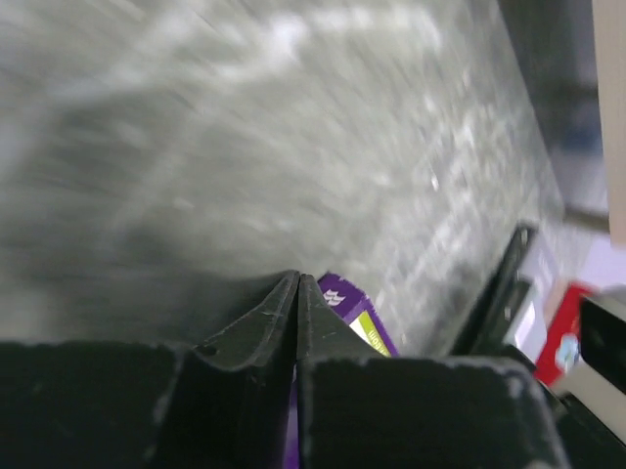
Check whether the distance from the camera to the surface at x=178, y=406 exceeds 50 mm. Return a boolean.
false
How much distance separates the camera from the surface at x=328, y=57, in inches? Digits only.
5.2
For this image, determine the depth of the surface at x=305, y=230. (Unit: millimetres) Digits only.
150
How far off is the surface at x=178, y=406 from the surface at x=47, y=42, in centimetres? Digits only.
8.5
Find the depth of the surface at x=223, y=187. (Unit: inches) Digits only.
4.7
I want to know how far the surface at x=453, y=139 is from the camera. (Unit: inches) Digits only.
8.2
